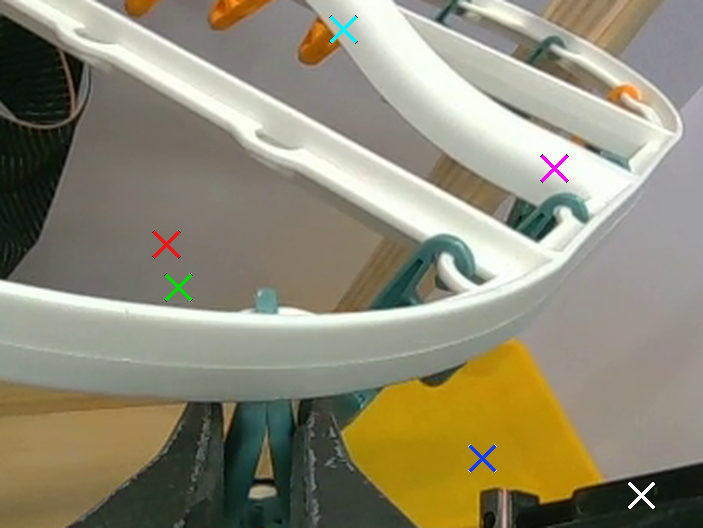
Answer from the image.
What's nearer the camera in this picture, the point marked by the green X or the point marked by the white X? The point marked by the white X
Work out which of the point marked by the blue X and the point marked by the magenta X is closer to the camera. The point marked by the magenta X
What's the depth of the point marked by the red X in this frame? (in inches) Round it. 28 in
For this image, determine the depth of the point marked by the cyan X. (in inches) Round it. 10 in
